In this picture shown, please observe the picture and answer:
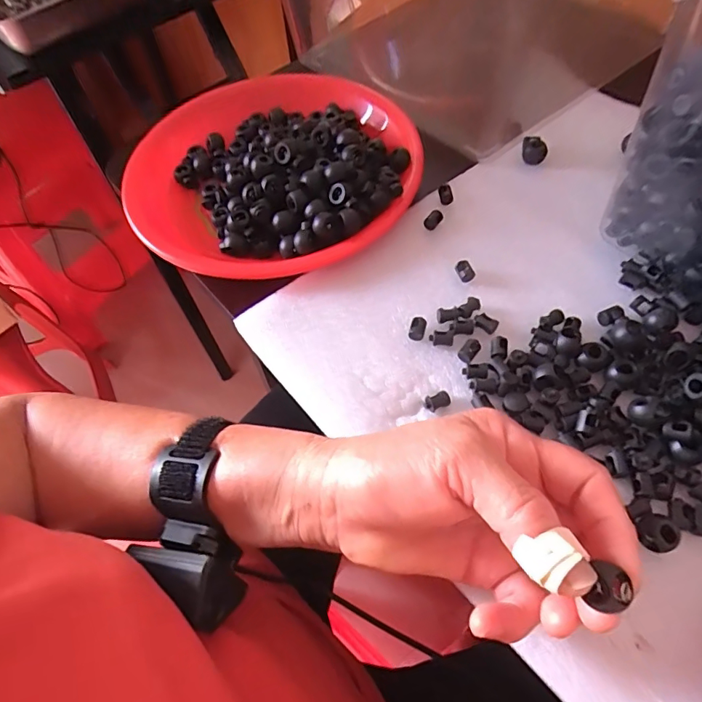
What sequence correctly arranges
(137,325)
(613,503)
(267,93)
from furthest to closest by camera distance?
1. (137,325)
2. (267,93)
3. (613,503)

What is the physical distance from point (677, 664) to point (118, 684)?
0.764 ft

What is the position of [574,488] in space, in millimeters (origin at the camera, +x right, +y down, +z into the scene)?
(93, 58, 200)

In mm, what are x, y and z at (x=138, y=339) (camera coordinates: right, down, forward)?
(-549, -24, 1217)

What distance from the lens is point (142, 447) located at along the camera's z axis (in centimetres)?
26.0

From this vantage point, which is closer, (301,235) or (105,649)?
(105,649)

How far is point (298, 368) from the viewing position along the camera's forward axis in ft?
0.991

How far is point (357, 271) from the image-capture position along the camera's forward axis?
334 mm

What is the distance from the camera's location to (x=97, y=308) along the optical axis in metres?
1.115

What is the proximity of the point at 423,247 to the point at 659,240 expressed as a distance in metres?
0.144

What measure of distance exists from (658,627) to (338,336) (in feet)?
0.730

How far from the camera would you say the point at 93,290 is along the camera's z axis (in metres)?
1.058

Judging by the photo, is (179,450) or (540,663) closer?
(540,663)

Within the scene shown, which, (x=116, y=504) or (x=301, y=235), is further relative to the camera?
(x=301, y=235)

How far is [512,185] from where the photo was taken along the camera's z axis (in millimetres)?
388

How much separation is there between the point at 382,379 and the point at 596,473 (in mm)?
130

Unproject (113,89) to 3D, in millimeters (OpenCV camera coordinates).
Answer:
(-318, -343, 657)

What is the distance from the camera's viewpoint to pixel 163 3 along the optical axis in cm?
58.7

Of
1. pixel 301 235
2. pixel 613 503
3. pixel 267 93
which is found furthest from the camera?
pixel 267 93

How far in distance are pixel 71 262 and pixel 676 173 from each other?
111.3 centimetres

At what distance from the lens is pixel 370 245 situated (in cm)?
34.0

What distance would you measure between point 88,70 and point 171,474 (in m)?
0.579

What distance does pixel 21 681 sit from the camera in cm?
14.4
